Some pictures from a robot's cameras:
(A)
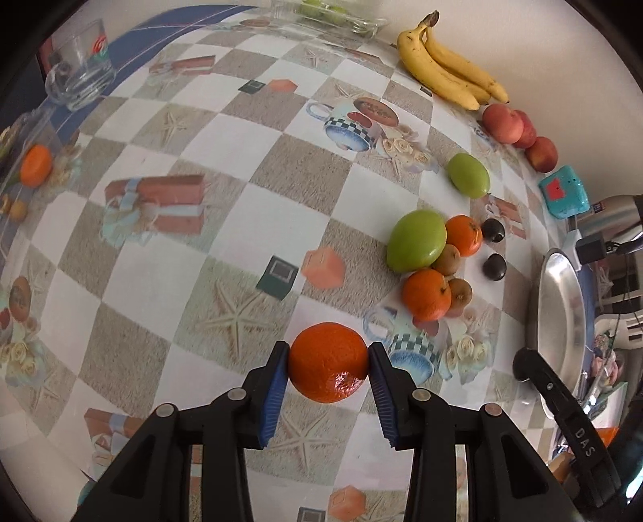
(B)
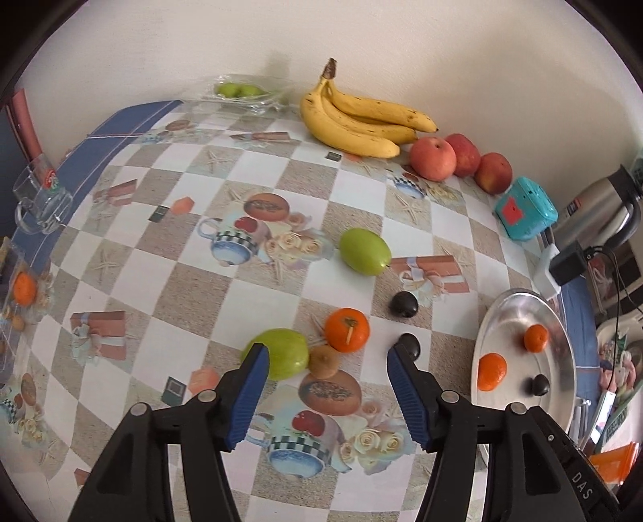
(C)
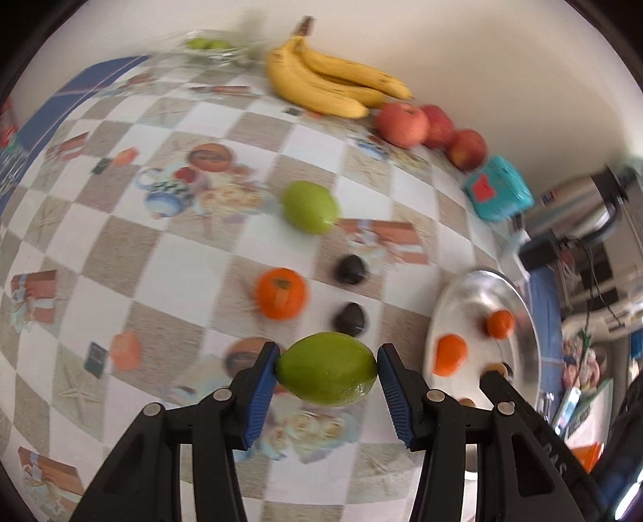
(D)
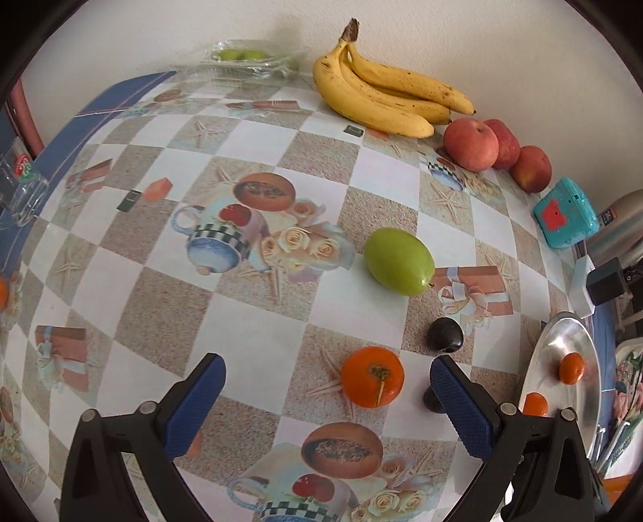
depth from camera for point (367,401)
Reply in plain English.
The distance between the camera and point (367,401) comes out to 0.120 metres.

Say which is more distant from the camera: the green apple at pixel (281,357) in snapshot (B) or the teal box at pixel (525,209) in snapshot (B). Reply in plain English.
From the camera's viewpoint, the farther of the green apple at pixel (281,357) in snapshot (B) and the teal box at pixel (525,209) in snapshot (B) is the teal box.

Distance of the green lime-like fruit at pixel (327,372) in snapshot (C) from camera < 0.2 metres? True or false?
true

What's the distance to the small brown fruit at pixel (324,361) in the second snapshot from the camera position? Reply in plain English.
From the lens, the small brown fruit at pixel (324,361) in the second snapshot is about 0.179 metres away.

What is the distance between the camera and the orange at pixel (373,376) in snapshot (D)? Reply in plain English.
In camera coordinates, the orange at pixel (373,376) in snapshot (D) has a depth of 0.120 metres.

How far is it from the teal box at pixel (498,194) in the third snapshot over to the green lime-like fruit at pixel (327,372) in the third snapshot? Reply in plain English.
The distance from the teal box at pixel (498,194) in the third snapshot to the green lime-like fruit at pixel (327,372) in the third snapshot is 0.348 metres.

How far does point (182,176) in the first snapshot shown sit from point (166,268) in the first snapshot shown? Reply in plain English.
The vector from point (166,268) in the first snapshot shown to point (182,176) in the first snapshot shown has a length of 0.072 metres.

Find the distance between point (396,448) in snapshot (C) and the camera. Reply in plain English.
From where the picture was taken, point (396,448) in snapshot (C) is about 0.172 metres away.

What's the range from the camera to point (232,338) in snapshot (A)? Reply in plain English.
Looking through the camera, point (232,338) in snapshot (A) is about 0.142 metres away.

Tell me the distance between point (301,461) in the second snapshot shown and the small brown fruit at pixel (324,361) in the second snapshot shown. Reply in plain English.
distance from point (301,461) in the second snapshot shown to the small brown fruit at pixel (324,361) in the second snapshot shown is roughly 0.087 metres

